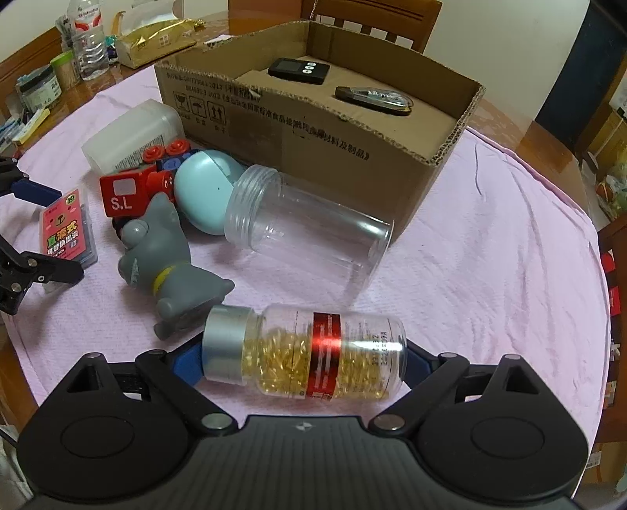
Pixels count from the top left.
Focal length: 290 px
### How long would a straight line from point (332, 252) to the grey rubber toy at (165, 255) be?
approximately 9.0 centimeters

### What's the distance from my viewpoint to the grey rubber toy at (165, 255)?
approximately 13.5 centimeters

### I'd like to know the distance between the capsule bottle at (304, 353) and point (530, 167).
approximately 37.7 centimeters

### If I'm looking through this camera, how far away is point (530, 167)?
approximately 27.7 centimeters

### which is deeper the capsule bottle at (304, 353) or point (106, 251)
point (106, 251)

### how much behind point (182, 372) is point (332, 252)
approximately 6.3 centimeters

